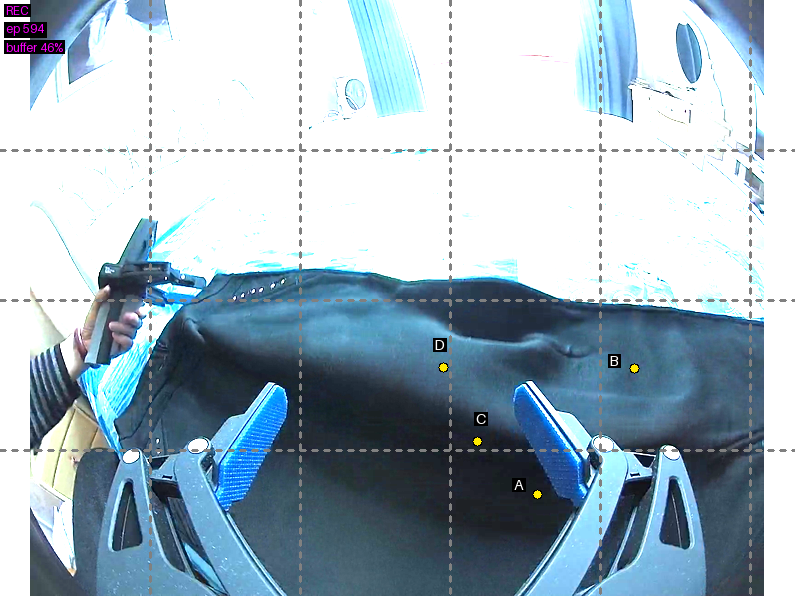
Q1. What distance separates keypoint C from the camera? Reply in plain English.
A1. It's roughly 14.8cm from the lens.

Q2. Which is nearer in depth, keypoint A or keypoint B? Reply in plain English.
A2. Keypoint A is in front.

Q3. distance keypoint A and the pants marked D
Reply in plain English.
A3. 10.3cm

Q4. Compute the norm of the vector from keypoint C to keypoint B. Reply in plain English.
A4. Best guess: 14.0cm.

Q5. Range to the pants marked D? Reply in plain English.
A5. 17.1cm, roughly.

